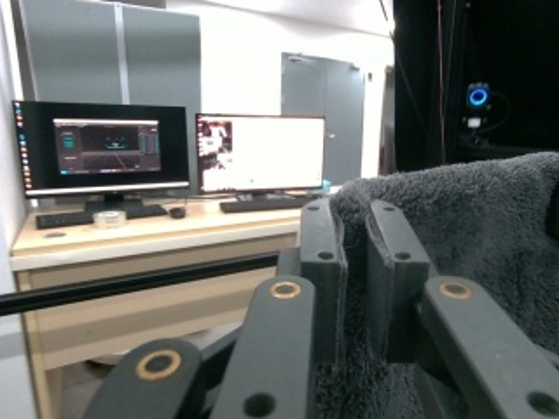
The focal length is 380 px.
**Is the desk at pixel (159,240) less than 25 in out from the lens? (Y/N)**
N

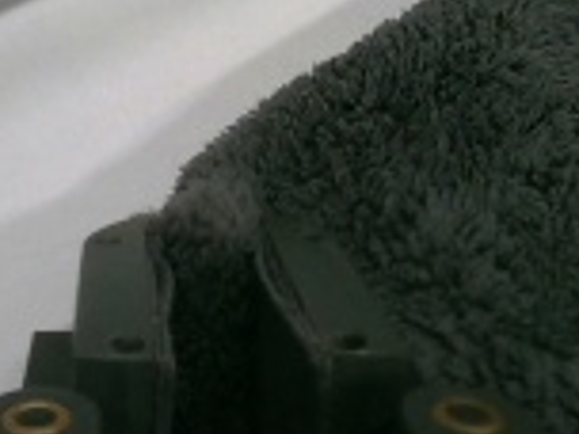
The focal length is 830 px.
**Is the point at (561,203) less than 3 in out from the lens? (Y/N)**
N

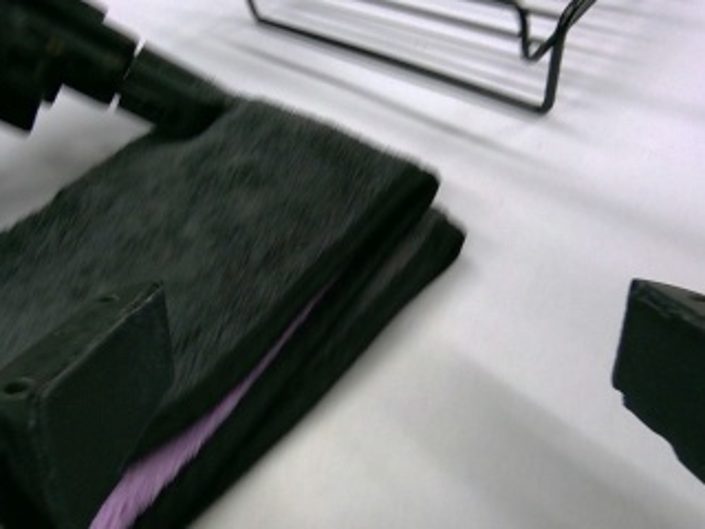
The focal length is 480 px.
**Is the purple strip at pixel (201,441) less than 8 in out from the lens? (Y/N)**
Y

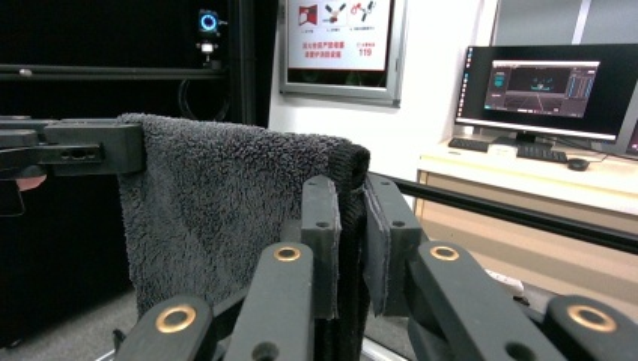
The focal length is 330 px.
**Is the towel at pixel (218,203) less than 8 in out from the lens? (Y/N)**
Y

